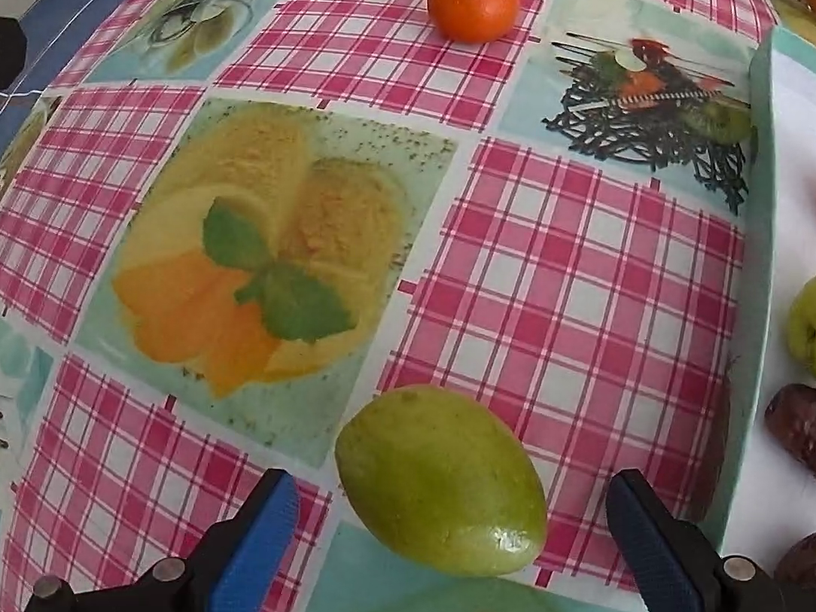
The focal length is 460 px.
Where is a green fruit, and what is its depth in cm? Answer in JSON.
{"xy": [433, 472], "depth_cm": 8.9}
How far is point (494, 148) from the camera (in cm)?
14.4
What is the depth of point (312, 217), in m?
0.140
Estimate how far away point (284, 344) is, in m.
0.130
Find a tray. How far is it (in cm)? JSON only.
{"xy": [788, 506], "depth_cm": 11.0}
